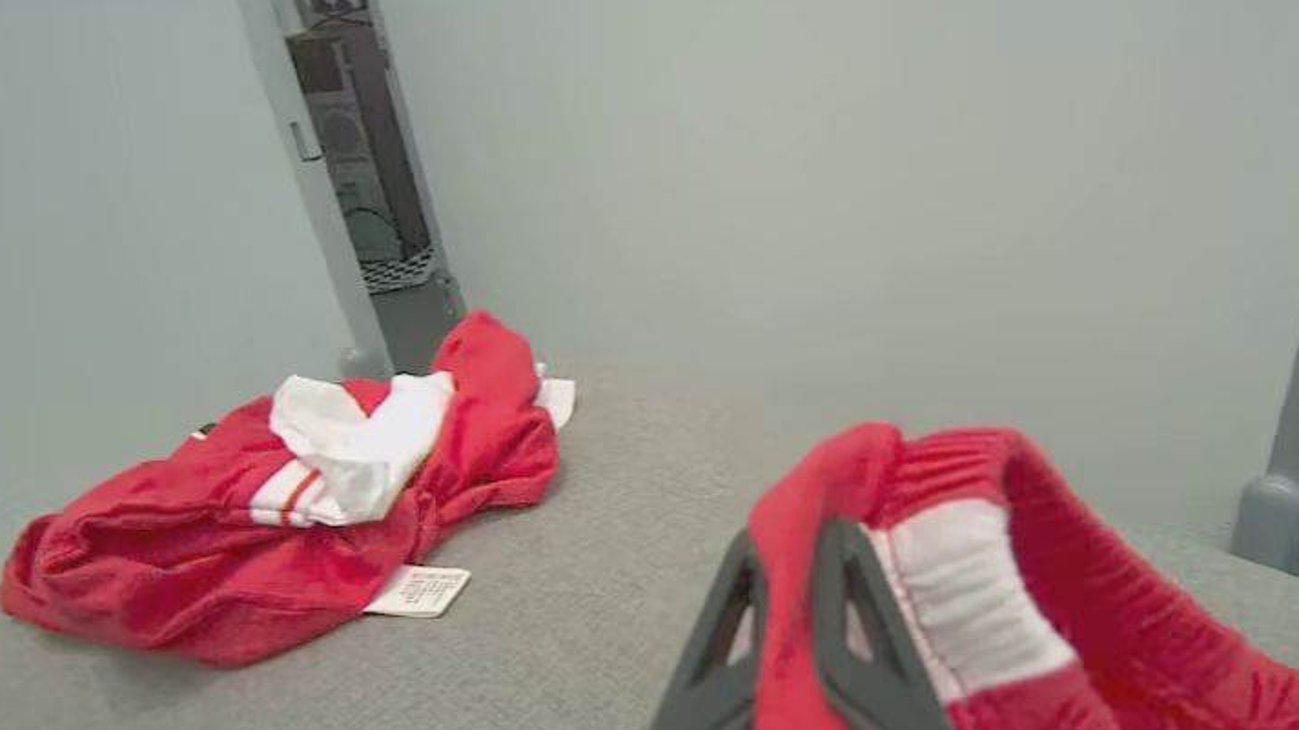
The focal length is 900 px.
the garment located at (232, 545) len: 21 centimeters
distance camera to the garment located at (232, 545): 34 centimeters
